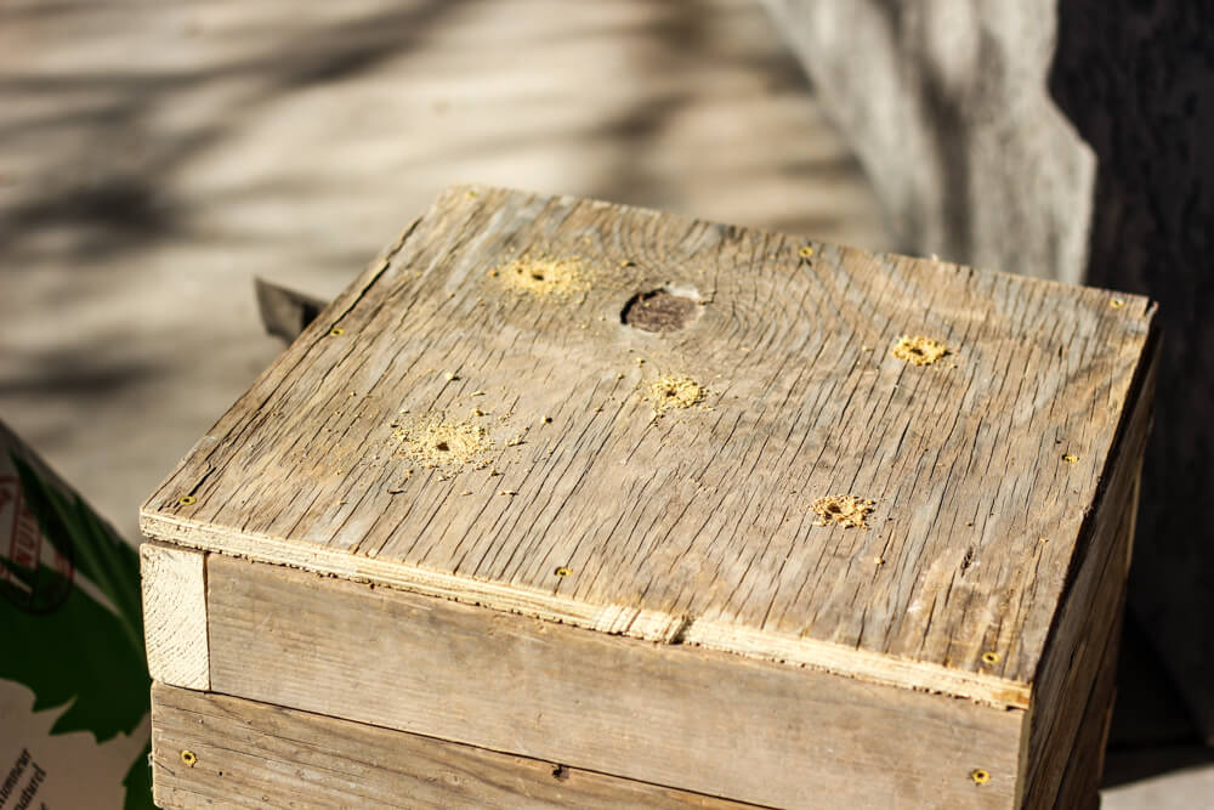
The depth at the weathered wooden lid is 932 mm.
From the lens, the yellow sawdust pile at x=446, y=443 is about 931 mm away.
In this image, the depth of pixel x=795, y=328 is roughly 1011 mm.
Given pixel x=631, y=618 and pixel x=644, y=282, the farther one from the lens is pixel x=644, y=282.
The depth of pixel x=920, y=623 is 838 mm.
The yellow sawdust pile at x=446, y=443 and the weathered wooden lid at x=688, y=442 are 106 mm apart.
